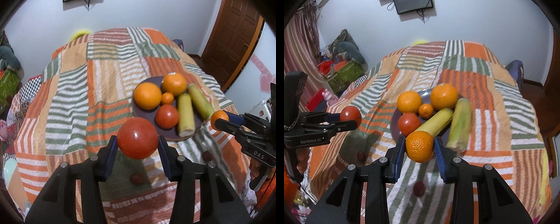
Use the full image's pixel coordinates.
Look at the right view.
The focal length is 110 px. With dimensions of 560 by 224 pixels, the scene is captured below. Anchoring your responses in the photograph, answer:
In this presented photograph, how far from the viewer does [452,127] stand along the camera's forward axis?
169 mm

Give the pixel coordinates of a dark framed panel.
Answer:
(414, 5)

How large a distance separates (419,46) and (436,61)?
0.17 meters

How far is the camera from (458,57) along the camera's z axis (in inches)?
15.65

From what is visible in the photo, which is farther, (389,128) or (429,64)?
(429,64)

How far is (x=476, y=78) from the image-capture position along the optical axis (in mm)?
316

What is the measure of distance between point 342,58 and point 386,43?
688 millimetres

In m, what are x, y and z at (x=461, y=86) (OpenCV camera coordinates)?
(0.134, -0.090, 0.312)

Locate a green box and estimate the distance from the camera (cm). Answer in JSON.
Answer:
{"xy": [344, 75], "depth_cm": 111.1}

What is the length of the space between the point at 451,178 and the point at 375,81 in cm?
50.5

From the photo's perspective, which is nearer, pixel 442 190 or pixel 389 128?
pixel 442 190

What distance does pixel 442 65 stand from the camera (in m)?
0.38

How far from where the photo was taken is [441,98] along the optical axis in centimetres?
22.0

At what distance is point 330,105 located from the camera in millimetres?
733

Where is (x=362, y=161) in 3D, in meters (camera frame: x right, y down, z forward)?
(-0.132, 0.113, 0.208)

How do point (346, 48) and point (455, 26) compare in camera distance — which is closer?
point (455, 26)

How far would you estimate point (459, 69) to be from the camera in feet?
1.15

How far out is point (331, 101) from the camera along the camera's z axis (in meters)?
0.72

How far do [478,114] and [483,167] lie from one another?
184mm
